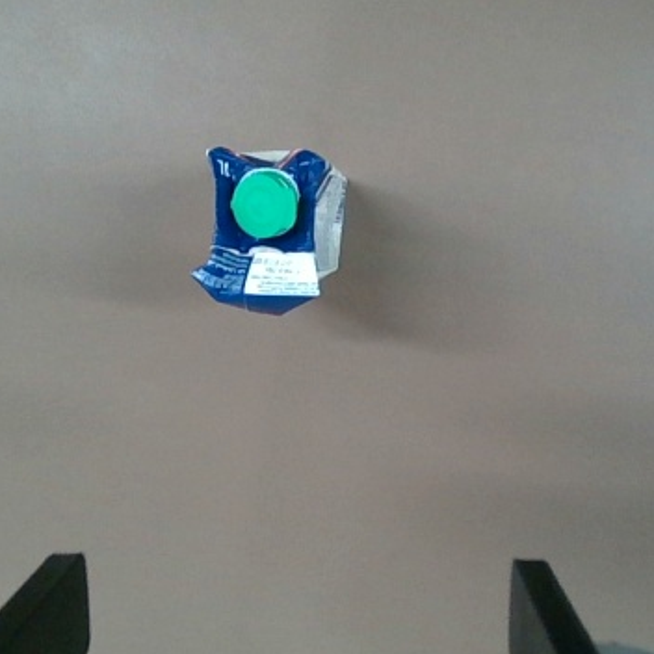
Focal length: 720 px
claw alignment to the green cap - left: 3.0cm / up: 9.1cm
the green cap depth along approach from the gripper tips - 19.1cm
